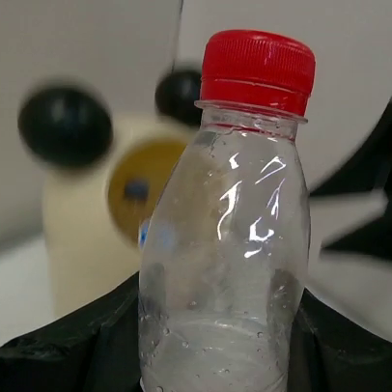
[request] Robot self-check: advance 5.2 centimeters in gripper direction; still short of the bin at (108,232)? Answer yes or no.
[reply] yes
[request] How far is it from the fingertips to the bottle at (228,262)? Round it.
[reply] 0.06 meters
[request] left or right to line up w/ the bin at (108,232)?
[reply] left
